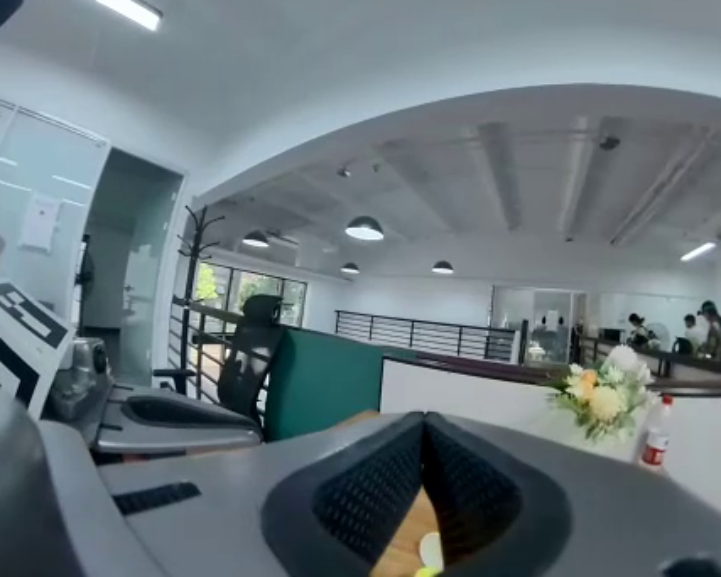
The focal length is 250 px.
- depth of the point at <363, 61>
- 1381 mm
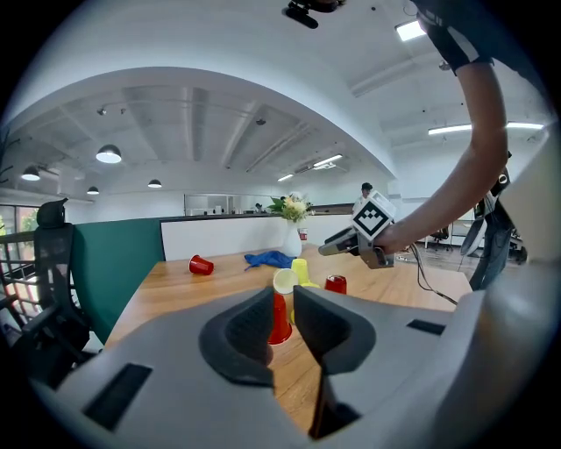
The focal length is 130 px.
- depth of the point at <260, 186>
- 5749 mm
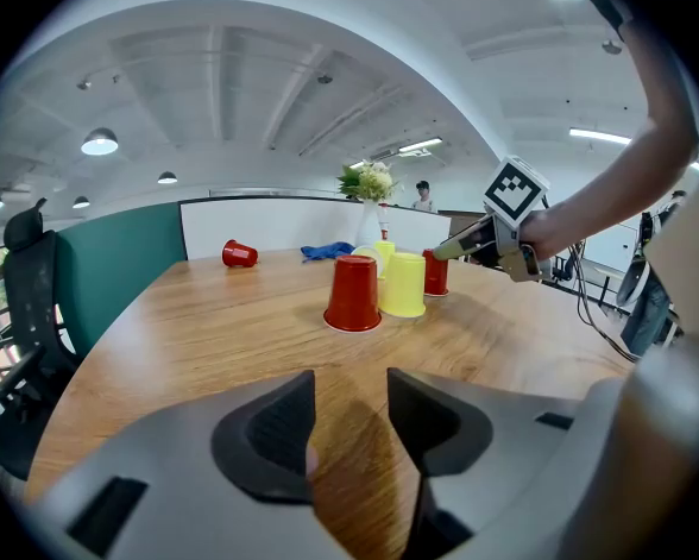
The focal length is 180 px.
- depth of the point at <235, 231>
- 597 mm
